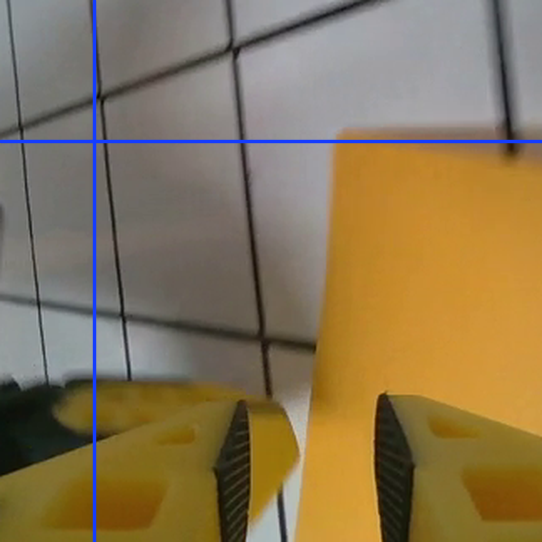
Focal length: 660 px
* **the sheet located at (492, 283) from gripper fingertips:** 8.2 centimetres
